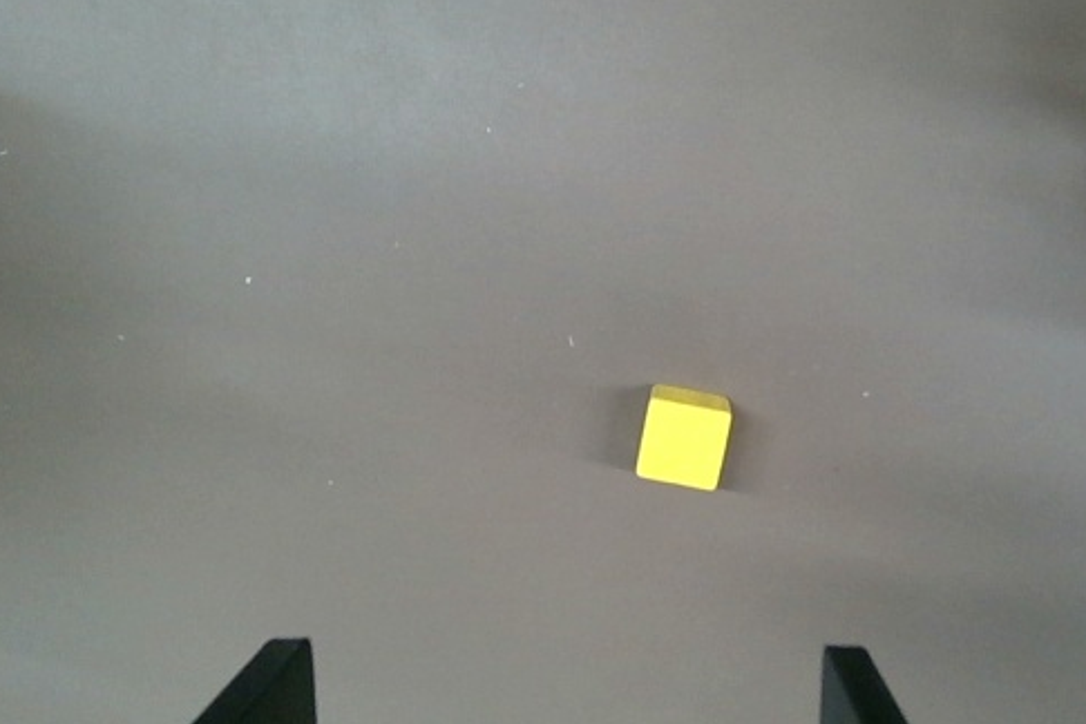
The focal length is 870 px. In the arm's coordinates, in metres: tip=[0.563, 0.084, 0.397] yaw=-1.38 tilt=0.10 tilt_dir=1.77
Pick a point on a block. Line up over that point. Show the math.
Block: pixel (689, 421)
Spot straight below the gripper: (672, 371)
Offset right in the image ~ 0.012 m
Offset up in the image ~ -0.023 m
Image right, in the arm's axes = (cos(yaw), sin(yaw)) = (cos(-1.38), sin(-1.38)) = (0.190, -0.982)
Image up, in the arm's axes = (-sin(yaw), cos(yaw)) = (0.982, 0.190)
Move = offset right * image right + offset up * image up = 0.012 * (0.190, -0.982) + (-0.023) * (0.982, 0.190) = (-0.020, -0.016) m
Target = tip + move = (0.563, 0.084) + (-0.020, -0.016) = (0.543, 0.068) m
Distance to move = sqrt((-0.020)**2 + (-0.016)**2) = 0.026 m
Lined up already (within 0.02 m)? 0.026 >= 0.02, so no
